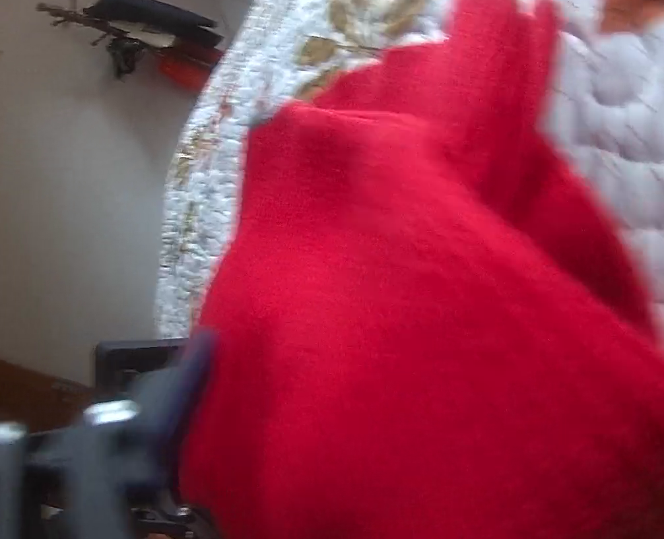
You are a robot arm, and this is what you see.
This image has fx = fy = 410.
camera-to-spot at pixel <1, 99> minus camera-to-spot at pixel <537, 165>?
157 cm
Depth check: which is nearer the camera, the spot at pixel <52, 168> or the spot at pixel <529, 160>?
the spot at pixel <529, 160>
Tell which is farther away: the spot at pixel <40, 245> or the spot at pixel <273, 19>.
the spot at pixel <40, 245>
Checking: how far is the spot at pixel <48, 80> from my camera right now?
180 cm
